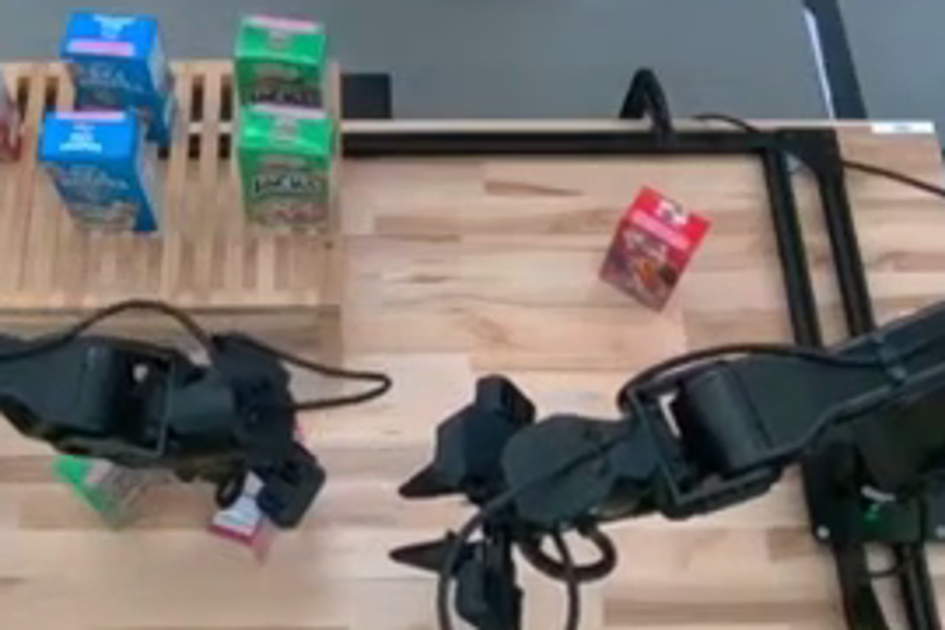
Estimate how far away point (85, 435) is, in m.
0.734
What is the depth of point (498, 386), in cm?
78.2
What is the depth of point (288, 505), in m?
0.848
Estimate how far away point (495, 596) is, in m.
0.688
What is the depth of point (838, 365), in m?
0.652
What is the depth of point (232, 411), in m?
0.738
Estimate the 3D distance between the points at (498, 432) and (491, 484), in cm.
4.7
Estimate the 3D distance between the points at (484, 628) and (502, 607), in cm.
1.8
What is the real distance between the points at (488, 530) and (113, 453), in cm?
25.4
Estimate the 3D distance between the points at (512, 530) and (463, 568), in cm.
4.7
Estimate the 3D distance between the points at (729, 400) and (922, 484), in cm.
35.5
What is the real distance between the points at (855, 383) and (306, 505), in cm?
40.1
